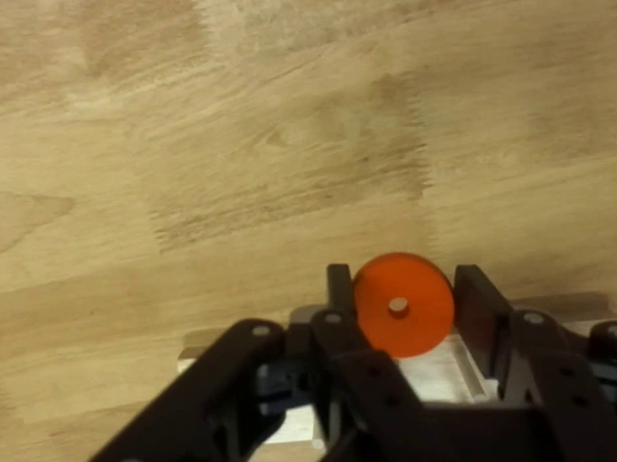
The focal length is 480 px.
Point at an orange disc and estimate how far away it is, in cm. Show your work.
Position in the image: (401, 286)
Edge pixels: (397, 253), (412, 356)
Apparent size = √((412 − 397)² + (356 − 253)²) = 104 px
Actual size ≈ 3.6 cm
Depth = focal length × actual size / apparent size = 480 × 3.6 / 104 = 16.6 cm
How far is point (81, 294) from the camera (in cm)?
25.0
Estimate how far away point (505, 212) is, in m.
0.229
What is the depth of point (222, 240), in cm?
23.9
